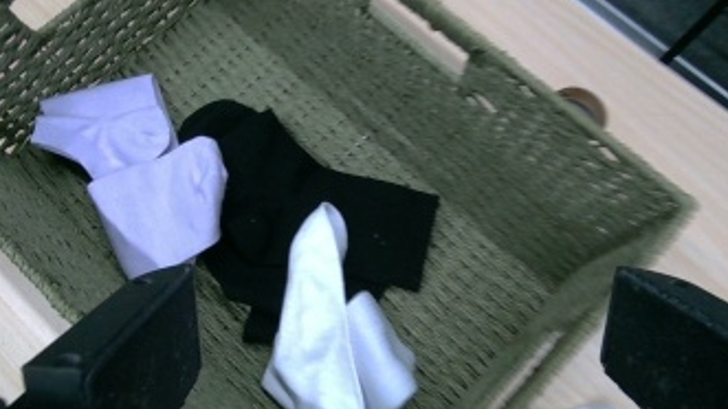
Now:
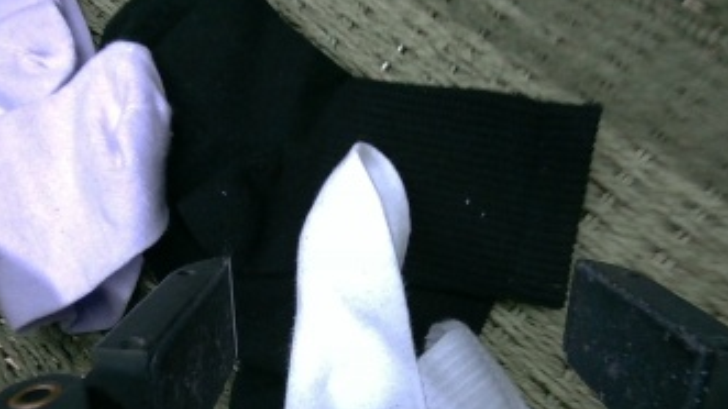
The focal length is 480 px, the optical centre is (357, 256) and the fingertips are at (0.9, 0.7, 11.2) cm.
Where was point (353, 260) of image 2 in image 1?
[318, 258]
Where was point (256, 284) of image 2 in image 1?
[263, 270]
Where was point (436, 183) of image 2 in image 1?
[361, 226]
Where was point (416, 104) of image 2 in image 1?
[353, 185]
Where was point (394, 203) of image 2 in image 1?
[340, 233]
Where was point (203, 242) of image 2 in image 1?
[238, 245]
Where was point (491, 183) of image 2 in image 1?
[387, 228]
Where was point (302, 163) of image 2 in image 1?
[293, 208]
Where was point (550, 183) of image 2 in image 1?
[415, 230]
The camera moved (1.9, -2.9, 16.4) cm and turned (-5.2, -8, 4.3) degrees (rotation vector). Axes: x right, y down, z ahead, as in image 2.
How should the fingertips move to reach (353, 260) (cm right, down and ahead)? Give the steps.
Same point in image 1: (318, 258)
Lens distortion: small
Without the rotation = (318, 258) rotated by (5.2, 8, -4.3) degrees = (384, 215)
Shift in y = 215 - 260 = -45 px
Pixels from centre = 215 - 256 = -41 px
Depth = (focal length * move down - pixels from centre * move ahead) / shift = (480 * (-2.9) - (-41) * 16.4) / (-45) = (-1392 - (-672.4)) / (-45) = -719.6 / (-45) = 16.0 cm
Right of the camera = (x - centre x) * depth / focal length = (353 - 357) * 16.0 / 480 = -0.1 cm
Down from the camera = (y - centre y) * depth / focal length = (260 - 256) * 16.0 / 480 = 0.1 cm
From the fingertips = (right, down, depth) - fingertips = (-0.1, 0.1, 16.0) - (0.9, 0.7, 11.2) = (-1.0, -0.6, 4.8) cm
Between the fingers? no
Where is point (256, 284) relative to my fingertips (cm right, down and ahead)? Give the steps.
Same point in image 1: (263, 270)
Lens distortion: small
Without the rotation = (263, 270) rotated by (5.2, 8, -4.3) degrees = (331, 231)
Shift in x = 331 - 256 = 75 px
Pixels from centre = 331 - 357 = -26 px
Depth = (focal length * move right - pixels from centre * move ahead) / shift = (480 * 1.9 - (-26) * 16.4) / 75 = (912 - (-426.4)) / 75 = 1338.4 / 75 = 17.8 cm
Right of the camera = (x - centre x) * depth / focal length = (256 - 357) * 17.8 / 480 = -3.7 cm
Down from the camera = (y - centre y) * depth / focal length = (284 - 256) * 17.8 / 480 = 1.0 cm
From the fingertips = (right, down, depth) - fingertips = (-3.7, 1.0, 17.8) - (0.9, 0.7, 11.2) = (-4.6, 0.3, 6.6) cm
Between the fingers? no
